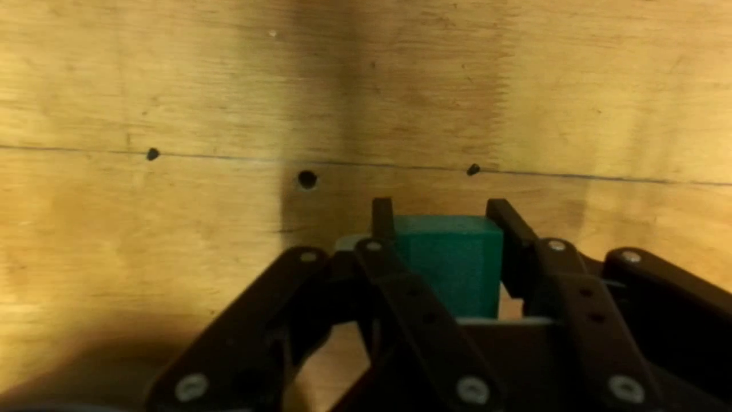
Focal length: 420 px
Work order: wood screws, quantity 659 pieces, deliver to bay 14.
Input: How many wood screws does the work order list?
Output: 659 pieces
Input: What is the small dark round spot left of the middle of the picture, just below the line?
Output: It looks like a small round hole in the wooden surface.
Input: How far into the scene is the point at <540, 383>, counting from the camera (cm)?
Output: About 7.9 cm
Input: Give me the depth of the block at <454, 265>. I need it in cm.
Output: About 14.5 cm
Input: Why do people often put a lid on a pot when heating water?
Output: A lid keeps heat and steam in, so the water boils faster.
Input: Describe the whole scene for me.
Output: A black robotic gripper reaches in from the bottom of the view with a green block between its fingers. Beneath it is a light wooden surface with a thin dark line running across it and a few dark spots. The lower left corner is in shadow.
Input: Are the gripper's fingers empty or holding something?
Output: Holding something
